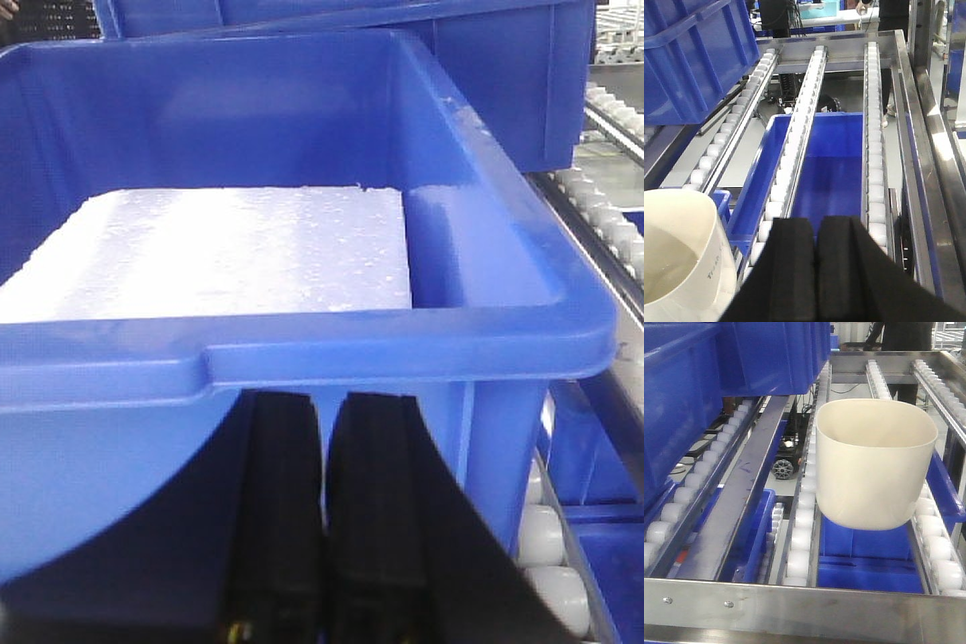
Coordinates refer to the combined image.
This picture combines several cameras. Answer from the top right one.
Tell which is farther away: the rails at (872, 134) or the tub at (658, 258). Tell me briefly.
The rails is the farther one.
Can you measure the tub at (658, 258) to the rails at (872, 134)? Tell me briefly.
Somewhere around 39.3cm.
What's the z-distance of the spot at pixel (834, 285) from the camera? Tell me briefly.
Roughly 8.7cm.
I wonder if the spot at pixel (733, 52) is further away from the camera than the spot at pixel (886, 290).
Yes
Is the spot at pixel (930, 172) set back farther from the camera than the spot at pixel (786, 255)?
Yes
